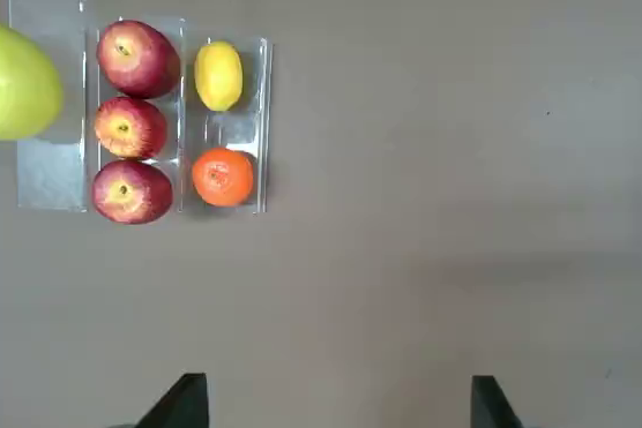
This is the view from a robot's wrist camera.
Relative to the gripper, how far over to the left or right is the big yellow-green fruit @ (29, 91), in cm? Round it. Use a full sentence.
The lateral offset of the big yellow-green fruit @ (29, 91) from the gripper fingertips is 31 cm to the left.
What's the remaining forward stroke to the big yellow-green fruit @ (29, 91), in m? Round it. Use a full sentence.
Along where the gripper points, the separation between its tips and the big yellow-green fruit @ (29, 91) is 0.27 m.
